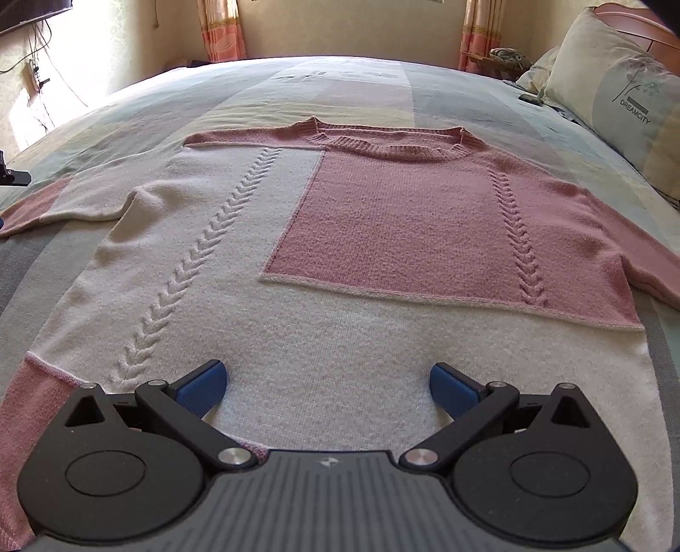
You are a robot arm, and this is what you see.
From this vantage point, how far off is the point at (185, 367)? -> approx. 14.9 centimeters
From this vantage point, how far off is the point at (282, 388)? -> approx. 14.3 centimeters
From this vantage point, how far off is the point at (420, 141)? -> approx. 34.0 centimeters
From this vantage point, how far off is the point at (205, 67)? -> approx. 106.2 centimeters
